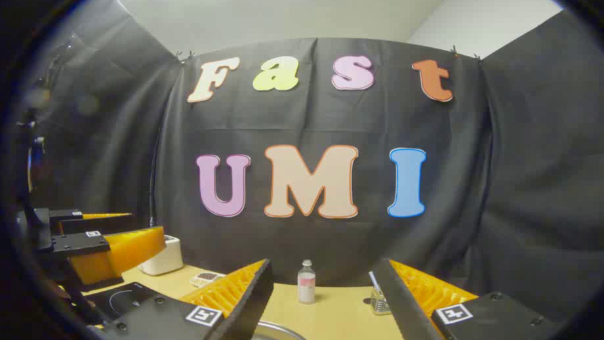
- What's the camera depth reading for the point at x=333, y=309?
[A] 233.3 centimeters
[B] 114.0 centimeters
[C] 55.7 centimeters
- C
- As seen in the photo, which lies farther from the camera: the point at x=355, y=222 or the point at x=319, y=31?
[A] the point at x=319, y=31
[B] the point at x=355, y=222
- A
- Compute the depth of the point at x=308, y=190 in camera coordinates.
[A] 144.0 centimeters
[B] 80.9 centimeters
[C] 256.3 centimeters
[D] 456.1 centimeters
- B
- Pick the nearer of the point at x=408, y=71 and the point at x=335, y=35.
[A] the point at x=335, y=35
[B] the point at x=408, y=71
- B
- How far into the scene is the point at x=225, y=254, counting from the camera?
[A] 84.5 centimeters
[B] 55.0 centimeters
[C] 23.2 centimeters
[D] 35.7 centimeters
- A
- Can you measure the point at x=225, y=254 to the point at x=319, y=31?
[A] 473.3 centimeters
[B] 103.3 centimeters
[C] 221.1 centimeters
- C
